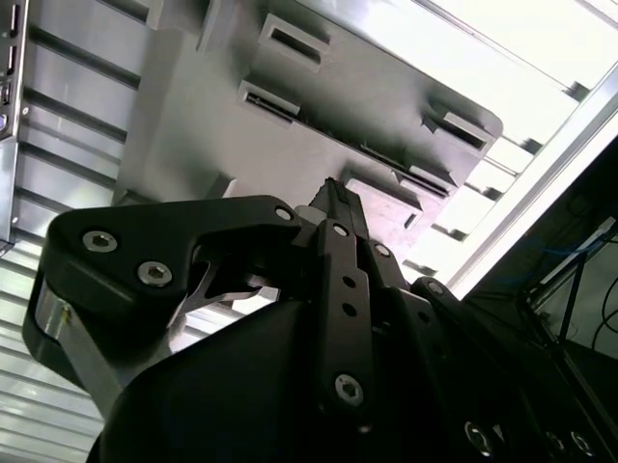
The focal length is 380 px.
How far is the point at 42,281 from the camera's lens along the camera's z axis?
0.253 ft

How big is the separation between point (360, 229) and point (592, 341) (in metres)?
1.60

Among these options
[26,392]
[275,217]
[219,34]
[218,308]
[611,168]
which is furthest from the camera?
[611,168]

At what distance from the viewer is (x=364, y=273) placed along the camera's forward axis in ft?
0.34

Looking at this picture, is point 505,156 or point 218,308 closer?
point 505,156

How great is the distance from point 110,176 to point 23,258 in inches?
4.86

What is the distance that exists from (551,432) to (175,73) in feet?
0.80

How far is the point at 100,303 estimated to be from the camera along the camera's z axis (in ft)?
0.24

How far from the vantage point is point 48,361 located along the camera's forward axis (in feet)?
0.28

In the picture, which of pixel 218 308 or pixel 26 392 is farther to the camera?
pixel 26 392

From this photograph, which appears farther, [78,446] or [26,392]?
[78,446]

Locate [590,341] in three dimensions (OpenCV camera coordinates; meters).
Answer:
(1.003, 0.403, 1.341)

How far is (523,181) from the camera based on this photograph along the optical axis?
10.42 inches

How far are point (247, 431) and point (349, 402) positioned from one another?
0.02m

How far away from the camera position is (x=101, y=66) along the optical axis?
0.776 feet

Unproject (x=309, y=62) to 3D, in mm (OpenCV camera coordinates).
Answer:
(1, -88, 201)

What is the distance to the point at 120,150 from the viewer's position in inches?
10.43

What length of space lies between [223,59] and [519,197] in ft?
0.72

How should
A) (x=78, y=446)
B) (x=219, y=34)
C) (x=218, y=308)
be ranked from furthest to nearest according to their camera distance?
(x=78, y=446), (x=218, y=308), (x=219, y=34)

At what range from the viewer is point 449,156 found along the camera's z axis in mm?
251

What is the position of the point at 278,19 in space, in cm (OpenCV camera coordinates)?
(-1.5, -10.6, 19.2)

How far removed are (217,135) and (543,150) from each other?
0.708 ft

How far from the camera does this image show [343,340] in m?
0.08
